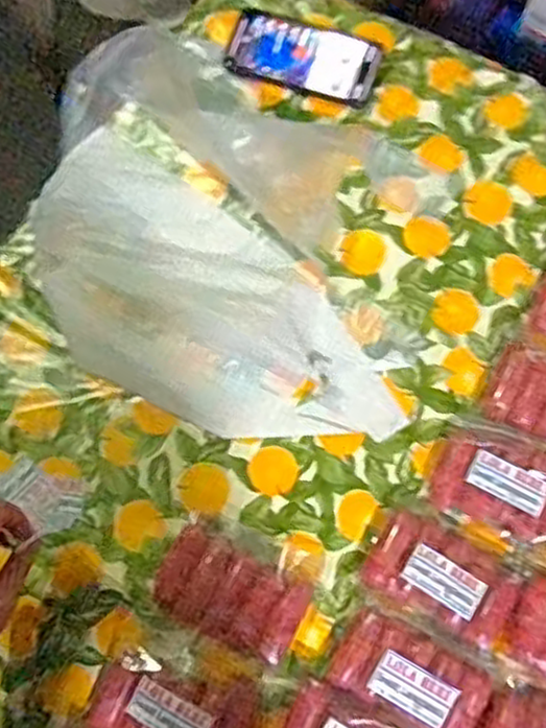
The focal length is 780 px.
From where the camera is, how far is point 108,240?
2.535ft

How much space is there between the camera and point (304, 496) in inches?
28.81

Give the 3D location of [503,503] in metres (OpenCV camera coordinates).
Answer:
(0.209, 0.127, 0.698)

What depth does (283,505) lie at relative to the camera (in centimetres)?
72.8

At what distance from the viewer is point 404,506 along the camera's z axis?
0.713 metres

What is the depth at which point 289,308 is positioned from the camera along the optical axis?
0.761 metres

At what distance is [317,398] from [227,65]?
37.6cm

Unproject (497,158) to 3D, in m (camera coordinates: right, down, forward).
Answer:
(0.234, -0.214, 0.806)

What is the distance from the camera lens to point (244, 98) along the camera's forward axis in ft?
2.713

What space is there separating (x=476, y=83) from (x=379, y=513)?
46.5cm

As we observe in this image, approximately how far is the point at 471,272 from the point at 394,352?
0.115m

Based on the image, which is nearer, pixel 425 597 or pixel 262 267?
pixel 425 597

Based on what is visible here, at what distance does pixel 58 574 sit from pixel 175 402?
0.188m

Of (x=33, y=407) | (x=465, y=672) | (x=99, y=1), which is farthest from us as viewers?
(x=99, y=1)

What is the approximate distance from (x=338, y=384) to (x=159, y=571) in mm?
239

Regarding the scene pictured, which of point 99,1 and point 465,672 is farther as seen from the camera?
point 99,1

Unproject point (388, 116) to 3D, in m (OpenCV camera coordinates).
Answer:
(0.123, -0.261, 0.824)

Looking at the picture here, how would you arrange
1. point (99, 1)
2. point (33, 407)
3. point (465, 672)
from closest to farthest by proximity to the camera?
point (465, 672) → point (33, 407) → point (99, 1)

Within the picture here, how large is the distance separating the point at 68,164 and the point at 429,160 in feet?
1.202

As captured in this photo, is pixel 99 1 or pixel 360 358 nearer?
pixel 360 358

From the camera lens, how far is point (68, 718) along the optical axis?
684 millimetres

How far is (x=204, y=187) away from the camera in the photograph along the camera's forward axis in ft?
2.669

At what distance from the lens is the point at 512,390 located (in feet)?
2.375
